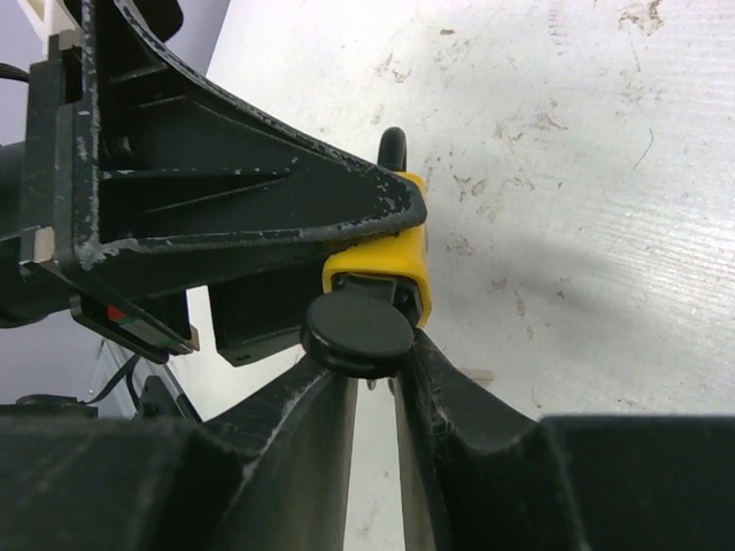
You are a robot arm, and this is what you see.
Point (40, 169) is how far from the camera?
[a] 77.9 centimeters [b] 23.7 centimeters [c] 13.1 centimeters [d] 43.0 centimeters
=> c
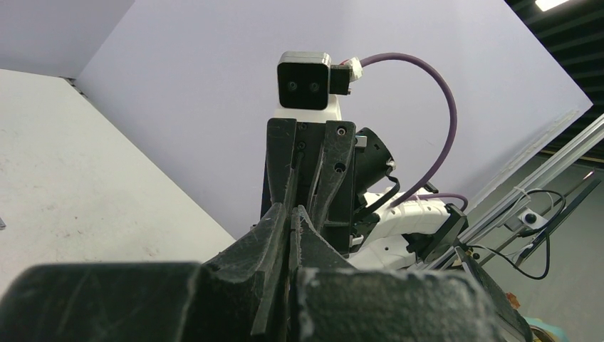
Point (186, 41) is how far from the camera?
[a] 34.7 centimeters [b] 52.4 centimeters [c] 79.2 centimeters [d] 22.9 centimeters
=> c
